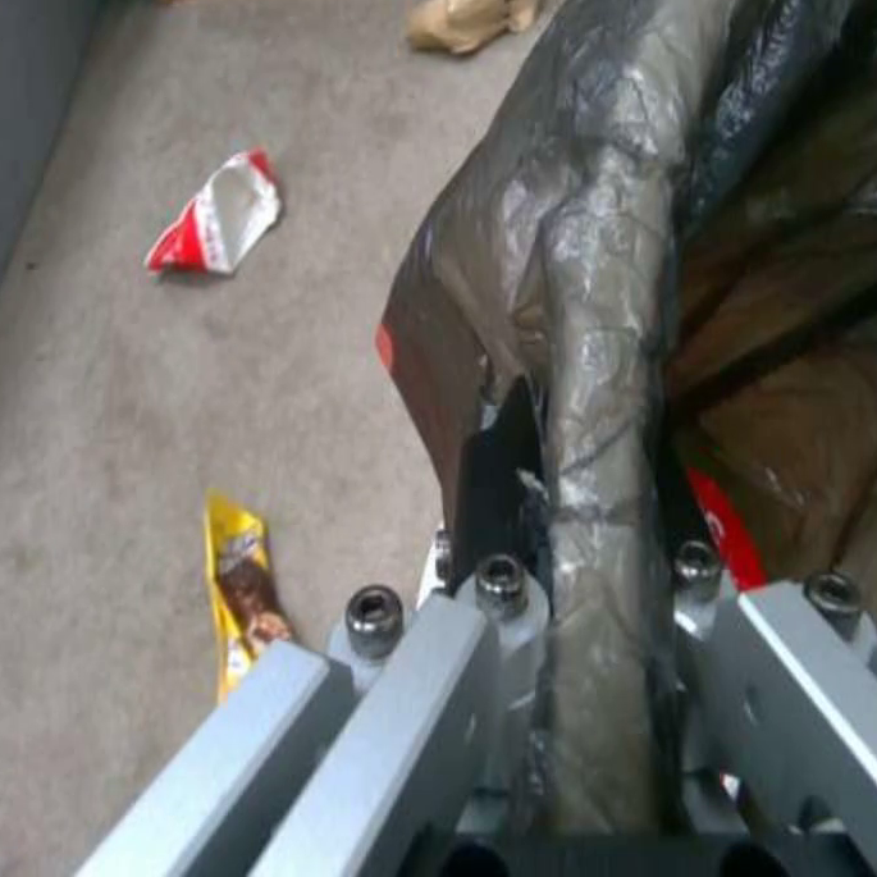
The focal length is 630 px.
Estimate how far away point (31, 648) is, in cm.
52.8
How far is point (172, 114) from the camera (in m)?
0.848
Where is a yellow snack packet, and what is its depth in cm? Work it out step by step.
Pixel: (250, 619)
Edge pixels: (210, 597), (274, 590)
Size in the image = √((274 - 210)² + (597 - 590)²) = 64 px
True size ≈ 4.9 cm
Distance = focal length · true size / size in the image = 630 · 4.9 / 64 = 48.2 cm
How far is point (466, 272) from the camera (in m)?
0.156
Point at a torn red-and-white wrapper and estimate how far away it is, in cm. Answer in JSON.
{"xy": [237, 206], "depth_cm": 69.5}
